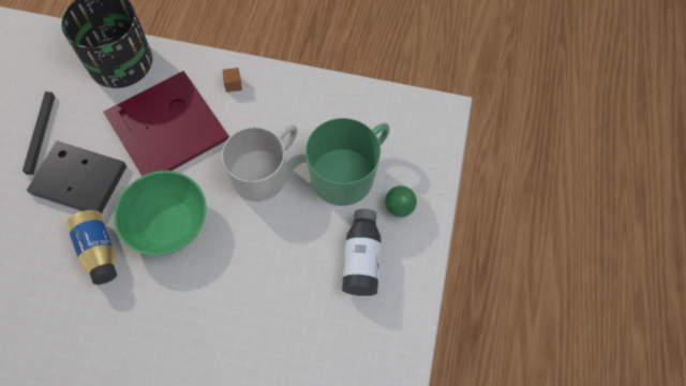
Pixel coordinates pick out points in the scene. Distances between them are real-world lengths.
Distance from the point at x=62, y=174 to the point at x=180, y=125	17 centimetres
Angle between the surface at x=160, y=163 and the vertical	90°
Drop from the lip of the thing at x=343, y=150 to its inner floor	8 centimetres
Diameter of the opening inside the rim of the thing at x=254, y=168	8 centimetres
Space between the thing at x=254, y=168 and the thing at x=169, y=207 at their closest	4 centimetres
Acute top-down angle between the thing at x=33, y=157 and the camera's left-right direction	88°
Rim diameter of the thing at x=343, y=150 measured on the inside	9 centimetres
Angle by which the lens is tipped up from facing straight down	25°
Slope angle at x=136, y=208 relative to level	47°
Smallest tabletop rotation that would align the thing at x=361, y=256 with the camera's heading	2°
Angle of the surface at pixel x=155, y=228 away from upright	90°
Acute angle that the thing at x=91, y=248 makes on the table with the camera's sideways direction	63°
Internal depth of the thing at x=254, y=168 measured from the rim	6 centimetres
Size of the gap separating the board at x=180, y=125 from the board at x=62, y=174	1 centimetre
